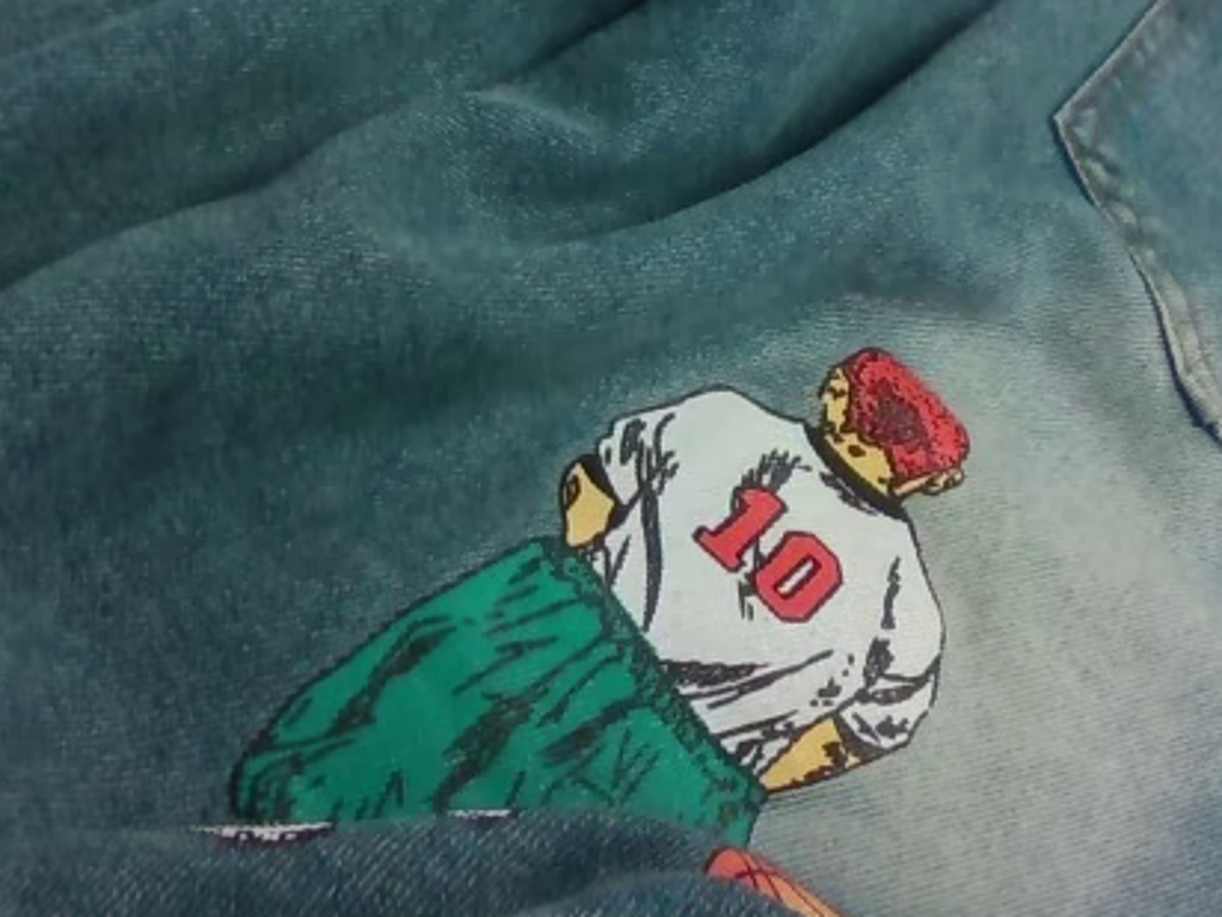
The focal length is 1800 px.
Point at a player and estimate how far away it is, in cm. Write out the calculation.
Position in the image: (719, 615)
Endpoints: (534, 543), (759, 804)
Span in pixels = √((759 - 534)² + (804 - 543)²) = 345 px
True span ≈ 4.5 cm
Distance = focal length · true span / span in pixels = 1800 · 4.5 / 345 = 23.5 cm
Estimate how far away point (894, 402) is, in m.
0.281
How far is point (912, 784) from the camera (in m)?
0.249
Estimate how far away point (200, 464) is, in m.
0.217
